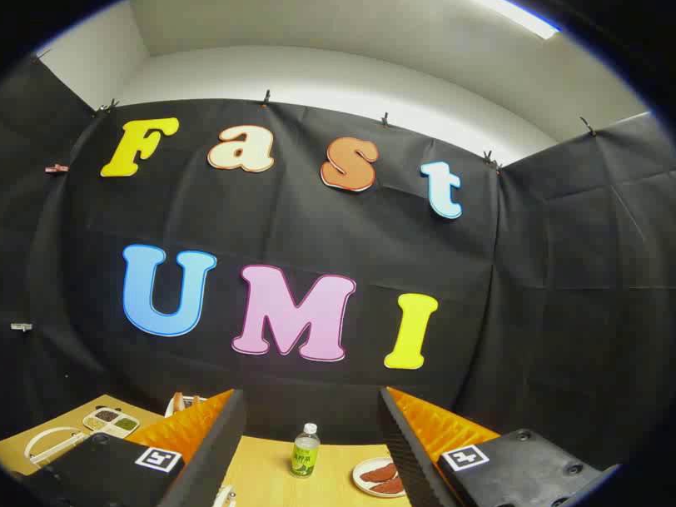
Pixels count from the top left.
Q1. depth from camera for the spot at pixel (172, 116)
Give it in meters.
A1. ~0.842 m

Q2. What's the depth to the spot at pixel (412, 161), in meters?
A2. ~1.007 m

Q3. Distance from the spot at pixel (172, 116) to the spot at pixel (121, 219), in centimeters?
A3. ~53.6 cm

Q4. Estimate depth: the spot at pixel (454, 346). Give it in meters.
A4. ~0.909 m

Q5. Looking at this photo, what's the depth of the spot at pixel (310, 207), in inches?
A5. ~34.9 in

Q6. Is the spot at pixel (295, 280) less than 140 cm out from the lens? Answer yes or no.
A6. yes

